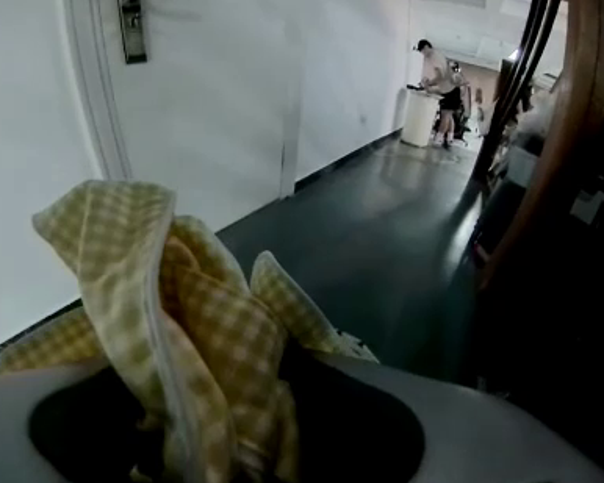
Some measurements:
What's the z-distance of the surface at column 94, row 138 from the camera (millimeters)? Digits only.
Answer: 471
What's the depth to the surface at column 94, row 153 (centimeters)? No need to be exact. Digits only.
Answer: 49
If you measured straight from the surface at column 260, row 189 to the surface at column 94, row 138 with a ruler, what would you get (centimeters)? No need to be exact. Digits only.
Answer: 91
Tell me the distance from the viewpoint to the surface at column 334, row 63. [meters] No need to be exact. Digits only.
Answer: 1.41
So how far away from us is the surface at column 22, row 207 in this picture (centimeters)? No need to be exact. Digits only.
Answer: 35
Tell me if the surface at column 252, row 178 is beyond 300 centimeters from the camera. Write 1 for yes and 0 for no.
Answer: 0
